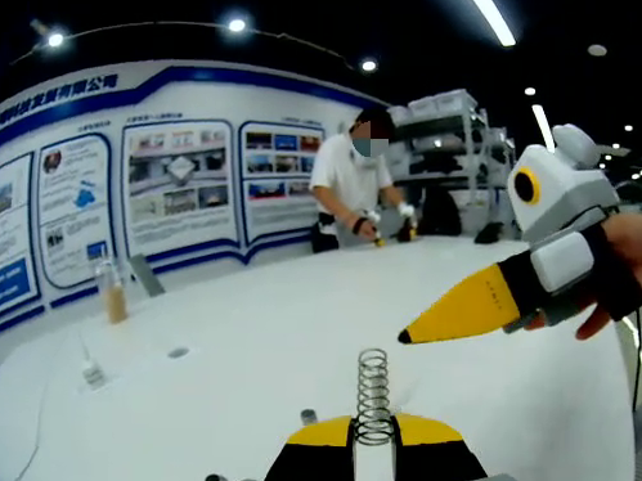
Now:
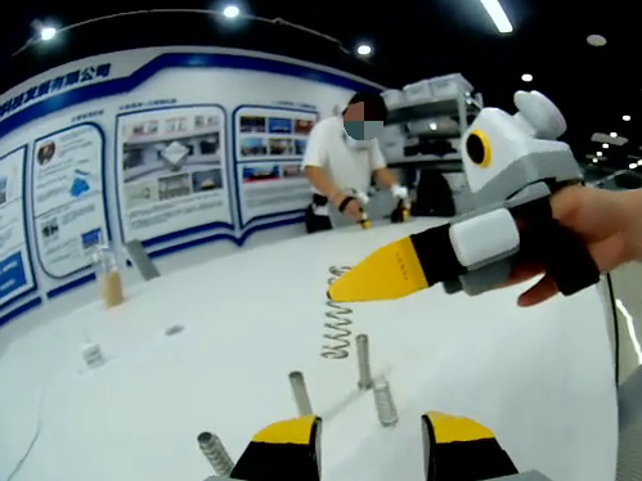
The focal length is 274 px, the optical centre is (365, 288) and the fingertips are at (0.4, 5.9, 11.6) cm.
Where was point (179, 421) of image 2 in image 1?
[183, 451]
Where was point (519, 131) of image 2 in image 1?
[562, 166]
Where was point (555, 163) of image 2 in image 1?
[596, 193]
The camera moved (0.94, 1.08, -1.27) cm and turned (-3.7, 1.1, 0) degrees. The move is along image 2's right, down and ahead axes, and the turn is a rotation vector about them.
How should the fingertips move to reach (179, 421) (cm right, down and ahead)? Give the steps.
Match in image 1: (183, 451)
Lens distortion: too large to triangulate
Depth ≈ 20.6 cm
Right of the camera ≈ -18.9 cm
Down from the camera ≈ 13.5 cm
From the fingertips = (right, down, depth) - fingertips = (-18.9, 13.5, 20.6) - (0.4, 5.9, 11.6) = (-19.3, 7.6, 9.0) cm
Would closing now pinch that exact spot? no
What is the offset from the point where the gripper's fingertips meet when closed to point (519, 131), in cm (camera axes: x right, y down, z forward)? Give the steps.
Match in image 1: (562, 166)
Lens distortion: too large to triangulate
Depth ≈ 12.7 cm
Right of the camera ≈ 9.3 cm
Down from the camera ≈ -9.5 cm
From the fingertips = (right, down, depth) - fingertips = (9.3, -9.5, 12.7) - (0.4, 5.9, 11.6) = (8.9, -15.4, 1.1) cm
Would closing now pinch that exact spot? no
